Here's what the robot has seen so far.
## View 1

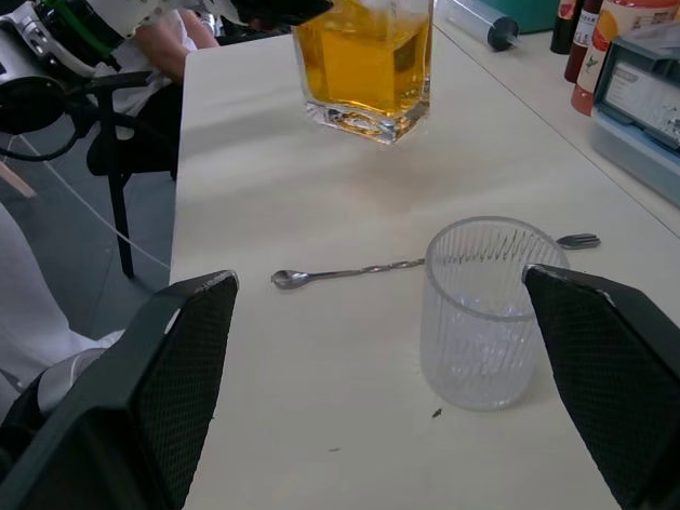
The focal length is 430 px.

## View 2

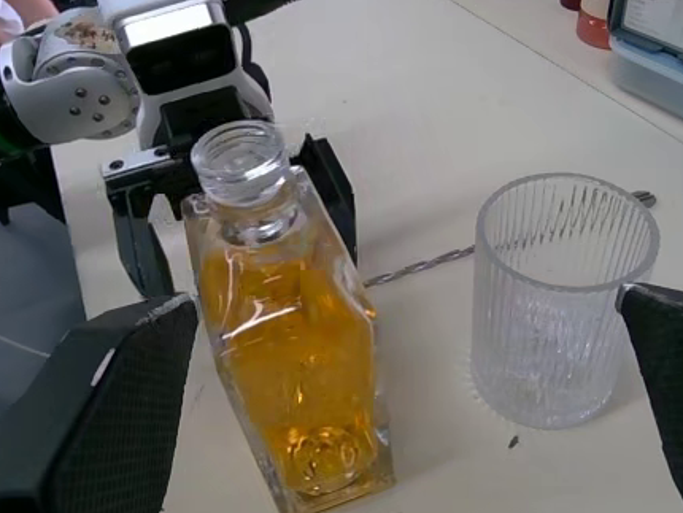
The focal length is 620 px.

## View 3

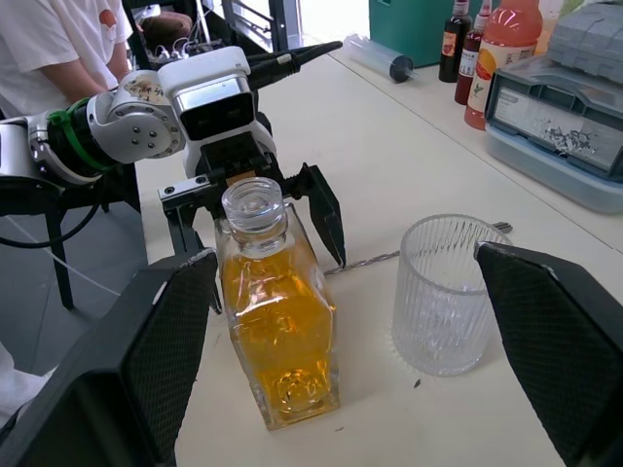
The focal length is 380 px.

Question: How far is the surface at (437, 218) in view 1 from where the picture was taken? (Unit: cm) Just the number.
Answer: 35.9

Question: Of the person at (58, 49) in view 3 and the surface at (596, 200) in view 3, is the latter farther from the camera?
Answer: no

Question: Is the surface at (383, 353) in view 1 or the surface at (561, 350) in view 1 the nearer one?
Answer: surface at (561, 350) in view 1

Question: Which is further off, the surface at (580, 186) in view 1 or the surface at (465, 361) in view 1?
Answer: surface at (580, 186) in view 1

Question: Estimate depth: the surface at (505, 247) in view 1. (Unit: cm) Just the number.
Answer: 22.7

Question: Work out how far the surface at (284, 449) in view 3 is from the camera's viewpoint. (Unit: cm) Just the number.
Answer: 23.4

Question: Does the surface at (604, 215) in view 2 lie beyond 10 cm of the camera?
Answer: yes

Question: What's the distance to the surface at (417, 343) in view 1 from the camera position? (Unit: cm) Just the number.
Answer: 27.9

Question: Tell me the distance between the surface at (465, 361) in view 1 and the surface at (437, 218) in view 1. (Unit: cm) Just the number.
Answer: 17.0

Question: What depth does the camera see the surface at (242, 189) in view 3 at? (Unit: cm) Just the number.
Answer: 17.6

